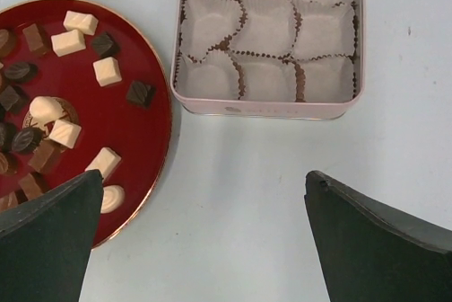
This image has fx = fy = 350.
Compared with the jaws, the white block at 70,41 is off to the left.
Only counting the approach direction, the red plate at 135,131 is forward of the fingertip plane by 17.3cm.
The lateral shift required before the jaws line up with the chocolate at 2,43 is 24.4cm left.
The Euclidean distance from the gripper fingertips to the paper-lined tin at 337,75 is 25.8cm.
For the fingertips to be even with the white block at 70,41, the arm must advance 26.4cm.
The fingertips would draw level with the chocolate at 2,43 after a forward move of 27.2cm.
